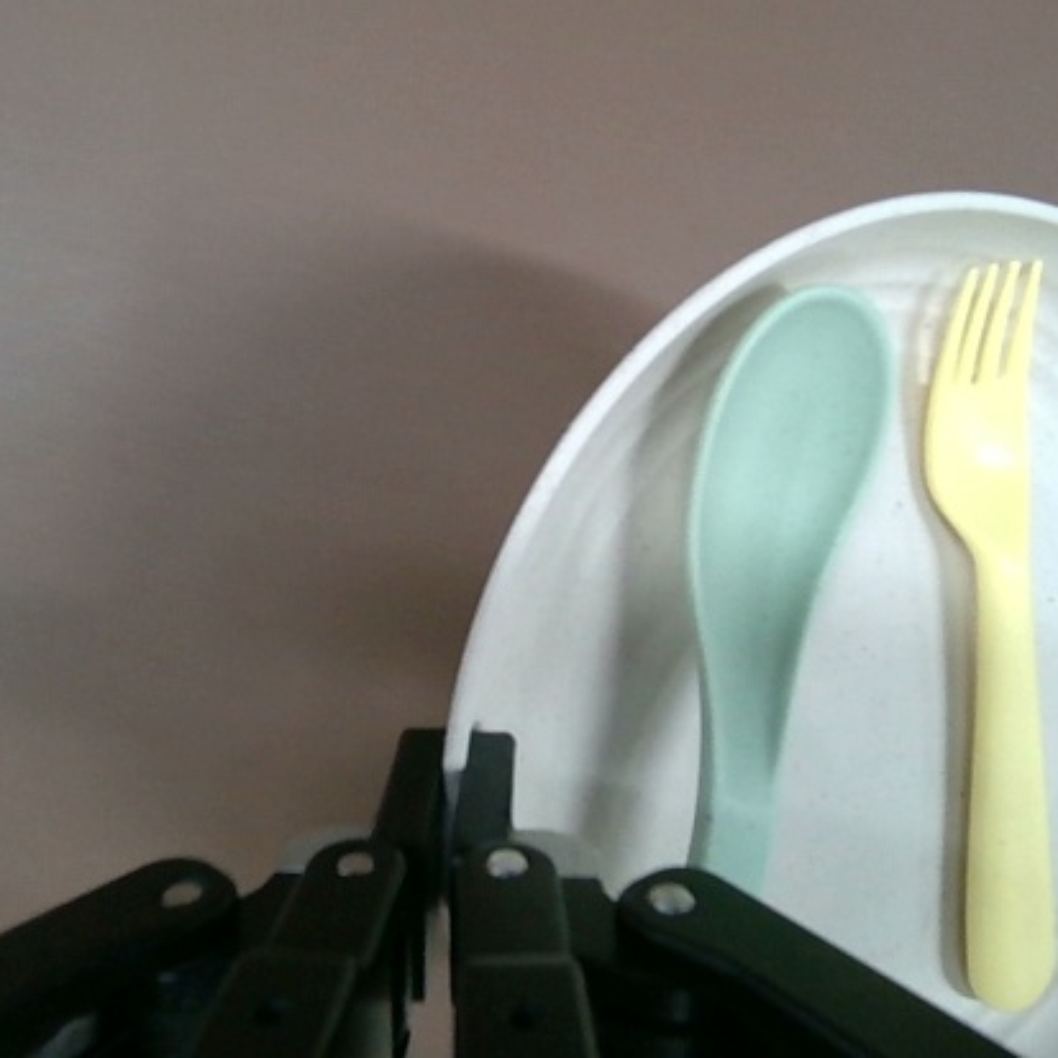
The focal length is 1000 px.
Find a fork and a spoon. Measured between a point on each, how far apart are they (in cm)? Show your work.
Fork: at (979, 385), depth ≈ 20.0 cm
Spoon: at (803, 393), depth ≈ 18.7 cm
Offset in the image plane ≈ 4.0 cm
Depth offset = 20.0 - 18.7 = 1.3 cm
Distance = √(offset in the image plane² + depth offset²) = √(4.0² + 1.3²) = 4.2 cm
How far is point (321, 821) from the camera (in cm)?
27.9
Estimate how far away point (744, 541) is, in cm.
18.9
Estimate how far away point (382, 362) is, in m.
0.28
